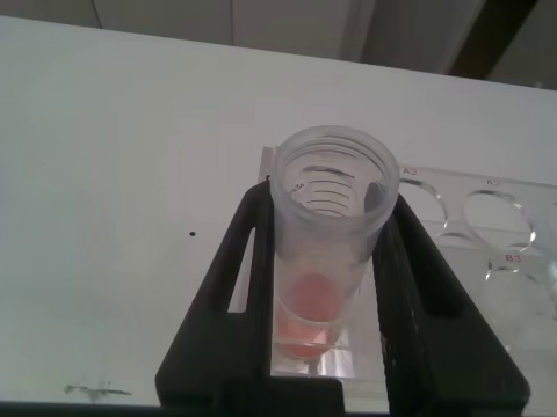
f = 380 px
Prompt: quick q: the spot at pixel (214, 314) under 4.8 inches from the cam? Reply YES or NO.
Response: YES.

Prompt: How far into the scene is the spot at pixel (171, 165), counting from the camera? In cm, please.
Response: ~23.4 centimeters.

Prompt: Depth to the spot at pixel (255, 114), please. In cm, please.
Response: ~26.5 centimeters.

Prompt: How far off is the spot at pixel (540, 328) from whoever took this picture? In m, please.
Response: ~0.189 meters.

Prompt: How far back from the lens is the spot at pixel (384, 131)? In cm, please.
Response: ~26.6 centimeters.

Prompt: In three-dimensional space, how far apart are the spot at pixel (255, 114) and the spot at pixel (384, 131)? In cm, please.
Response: ~9.2 centimeters.

